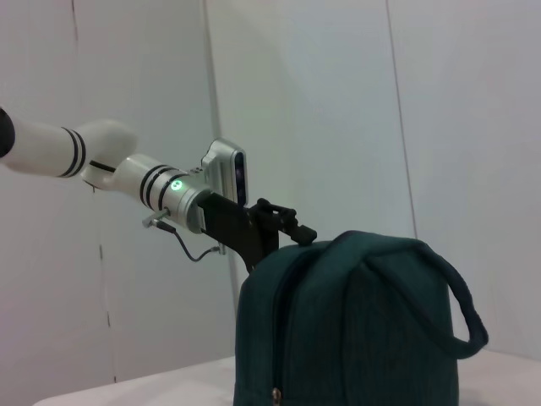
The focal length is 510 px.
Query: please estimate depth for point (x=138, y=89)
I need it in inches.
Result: Estimated at 57.6 inches.
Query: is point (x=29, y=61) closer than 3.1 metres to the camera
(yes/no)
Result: yes
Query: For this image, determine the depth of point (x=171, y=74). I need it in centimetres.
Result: Estimated at 149.2 centimetres.
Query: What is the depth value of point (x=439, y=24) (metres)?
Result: Somewhere near 0.701 metres.
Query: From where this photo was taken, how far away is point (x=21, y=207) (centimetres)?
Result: Somewhere near 134.5 centimetres.
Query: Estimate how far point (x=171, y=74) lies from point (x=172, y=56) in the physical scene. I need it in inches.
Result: roughly 2.2 inches
